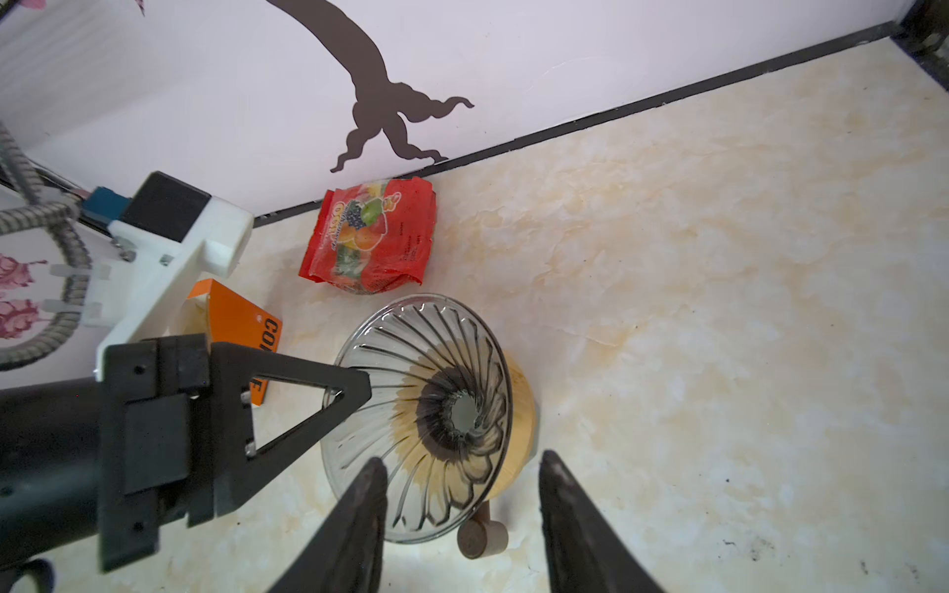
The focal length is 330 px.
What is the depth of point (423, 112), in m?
0.47
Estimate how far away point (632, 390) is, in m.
0.28
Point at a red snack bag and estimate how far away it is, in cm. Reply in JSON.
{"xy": [374, 235], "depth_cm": 42.0}
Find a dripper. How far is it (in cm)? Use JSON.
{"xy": [421, 411], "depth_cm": 21.8}
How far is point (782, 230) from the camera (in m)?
0.30
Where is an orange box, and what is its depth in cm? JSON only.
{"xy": [240, 329], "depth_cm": 40.6}
